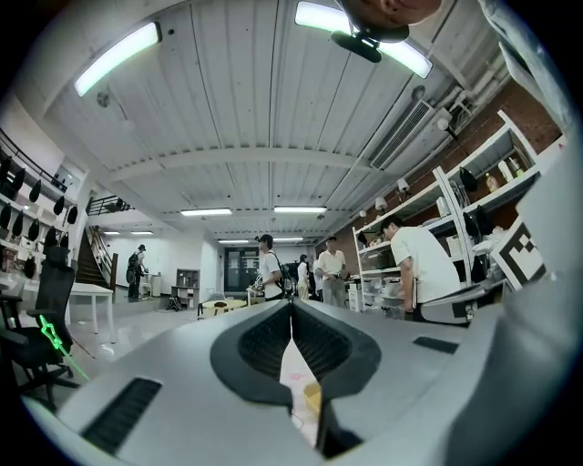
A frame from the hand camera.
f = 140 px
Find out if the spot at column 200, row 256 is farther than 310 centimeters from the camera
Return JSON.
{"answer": true}
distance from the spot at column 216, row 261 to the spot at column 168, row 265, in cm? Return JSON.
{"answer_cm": 183.8}
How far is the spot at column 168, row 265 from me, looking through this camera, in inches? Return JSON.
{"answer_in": 154.8}
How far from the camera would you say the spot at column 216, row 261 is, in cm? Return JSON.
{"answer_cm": 492.2}
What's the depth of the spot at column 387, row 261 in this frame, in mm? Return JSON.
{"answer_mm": 2196}
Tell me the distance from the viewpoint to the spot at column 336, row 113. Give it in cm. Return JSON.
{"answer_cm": 144.5}
